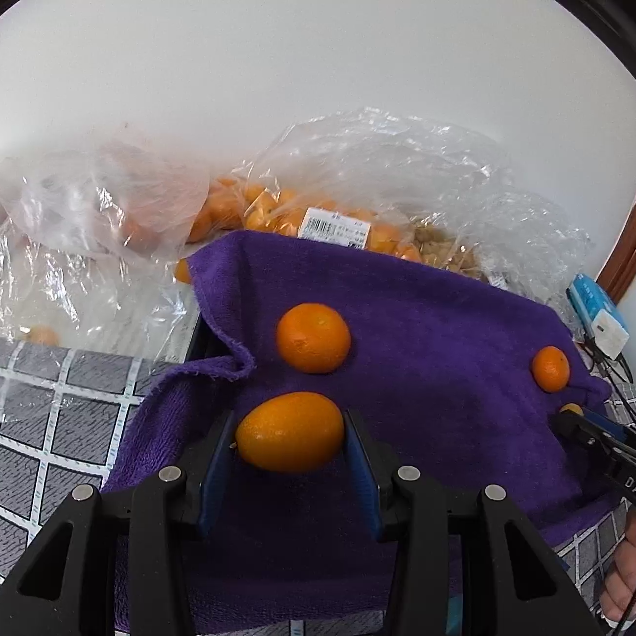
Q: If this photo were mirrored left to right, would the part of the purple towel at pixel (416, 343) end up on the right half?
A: no
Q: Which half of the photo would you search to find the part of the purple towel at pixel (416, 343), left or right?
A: right
